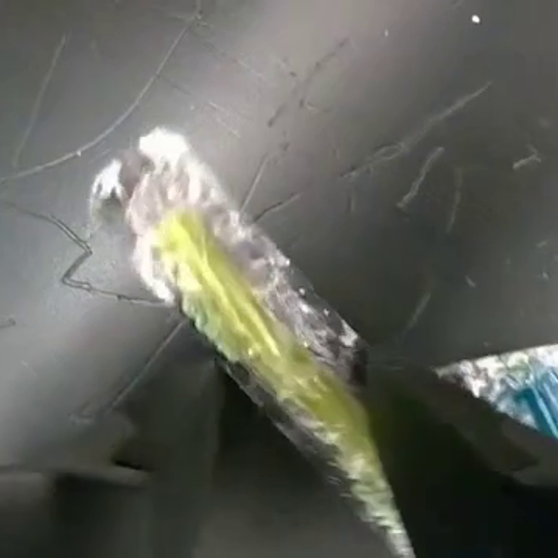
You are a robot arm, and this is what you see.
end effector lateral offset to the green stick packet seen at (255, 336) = left: 0.008 metres
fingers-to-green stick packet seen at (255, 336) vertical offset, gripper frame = up: 0.018 metres
